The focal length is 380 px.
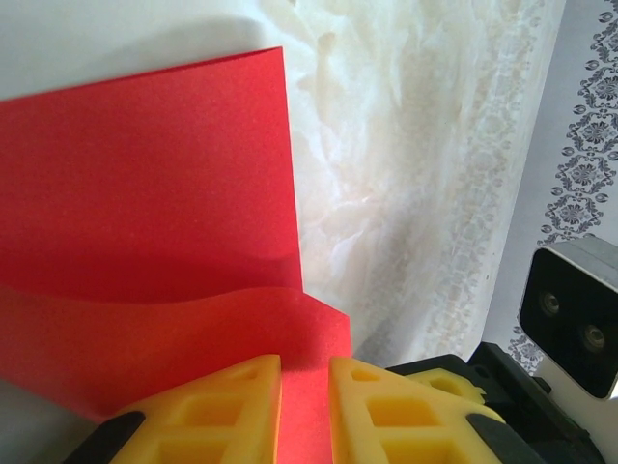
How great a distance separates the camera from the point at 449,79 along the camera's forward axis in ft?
0.597

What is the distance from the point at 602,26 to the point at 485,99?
434 mm

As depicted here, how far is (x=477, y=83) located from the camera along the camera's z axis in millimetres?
224

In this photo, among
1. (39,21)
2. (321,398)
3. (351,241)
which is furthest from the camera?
(351,241)

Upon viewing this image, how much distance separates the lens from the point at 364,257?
0.151 m

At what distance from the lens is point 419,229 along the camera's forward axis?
200 mm

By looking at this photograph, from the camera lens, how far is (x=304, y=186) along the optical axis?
10.7 centimetres

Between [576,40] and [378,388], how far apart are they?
65.4cm

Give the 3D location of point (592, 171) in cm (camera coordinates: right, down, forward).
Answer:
(42.3, -9.3, 54.9)

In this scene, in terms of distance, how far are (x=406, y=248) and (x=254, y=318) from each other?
0.117m

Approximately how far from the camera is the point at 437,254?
24.3 centimetres

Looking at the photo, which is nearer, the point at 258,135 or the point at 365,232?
the point at 258,135

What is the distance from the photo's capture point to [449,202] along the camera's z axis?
0.237 m

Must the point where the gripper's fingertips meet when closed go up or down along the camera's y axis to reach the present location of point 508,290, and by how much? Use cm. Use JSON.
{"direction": "down", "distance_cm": 5.8}

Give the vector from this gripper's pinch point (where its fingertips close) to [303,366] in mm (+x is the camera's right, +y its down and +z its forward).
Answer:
(-1, 1, 9)

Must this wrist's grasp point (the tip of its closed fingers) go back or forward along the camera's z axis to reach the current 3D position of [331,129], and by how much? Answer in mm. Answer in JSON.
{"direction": "forward", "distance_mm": 18}

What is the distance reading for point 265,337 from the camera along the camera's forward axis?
0.304ft

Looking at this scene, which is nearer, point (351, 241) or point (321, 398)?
point (321, 398)

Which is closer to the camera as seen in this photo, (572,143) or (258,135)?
(258,135)

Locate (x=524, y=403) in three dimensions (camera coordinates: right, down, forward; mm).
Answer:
(79, 60, 134)

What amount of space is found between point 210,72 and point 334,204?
6.2cm

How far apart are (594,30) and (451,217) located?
484mm

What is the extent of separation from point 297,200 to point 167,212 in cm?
4.4

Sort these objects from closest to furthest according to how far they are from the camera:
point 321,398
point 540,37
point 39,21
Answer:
point 39,21
point 321,398
point 540,37

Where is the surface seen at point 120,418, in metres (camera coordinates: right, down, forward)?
(-0.030, 0.030, 0.062)

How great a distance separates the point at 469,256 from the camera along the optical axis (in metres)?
0.340

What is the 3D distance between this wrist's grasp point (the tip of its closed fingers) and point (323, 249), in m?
0.042
